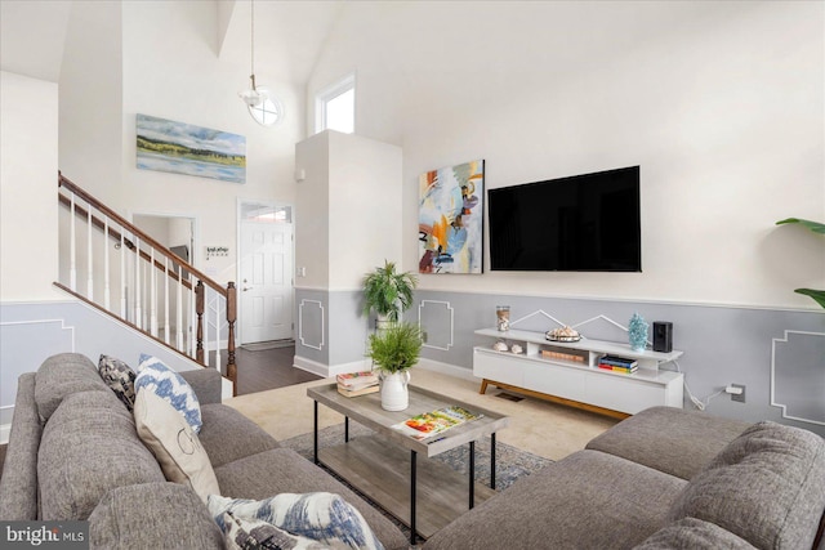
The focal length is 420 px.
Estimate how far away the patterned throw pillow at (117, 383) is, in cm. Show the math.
Edge pixels: (99, 356), (134, 398)
True span ~ 22.7 cm
Apparent span = sqrt((134 - 99)**2 + (398 - 356)**2) = 55 px
Distance = focal length * true span / apparent span = 420 * 22.7 / 55 = 173.3 cm
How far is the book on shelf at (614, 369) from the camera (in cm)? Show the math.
Edge pixels: (597, 367), (636, 371)
True span ~ 29.4 cm
Apparent span = sqrt((636 - 597)**2 + (371 - 367)**2) = 39 px
Distance = focal length * true span / apparent span = 420 * 29.4 / 39 = 316.6 cm
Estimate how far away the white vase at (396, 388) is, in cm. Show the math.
Edge pixels: (397, 370), (397, 411)
True span ~ 21.3 cm
Apparent span = 411 - 370 = 41 px
Distance = focal length * true span / apparent span = 420 * 21.3 / 41 = 218.2 cm
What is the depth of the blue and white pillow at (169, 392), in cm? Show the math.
Edge pixels: (142, 354), (198, 433)
True span ~ 41.9 cm
Apparent span = sqrt((198 - 142)**2 + (433 - 354)**2) = 97 px
Distance = focal length * true span / apparent span = 420 * 41.9 / 97 = 181.4 cm
